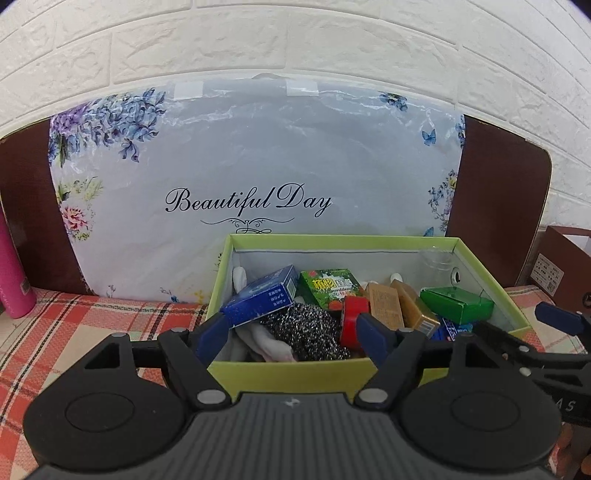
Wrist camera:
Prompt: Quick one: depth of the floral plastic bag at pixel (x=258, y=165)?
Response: 25.3cm

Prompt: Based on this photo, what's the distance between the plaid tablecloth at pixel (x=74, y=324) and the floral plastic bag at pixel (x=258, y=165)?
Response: 30.3cm

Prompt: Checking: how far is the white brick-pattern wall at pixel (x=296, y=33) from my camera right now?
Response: 20.9cm

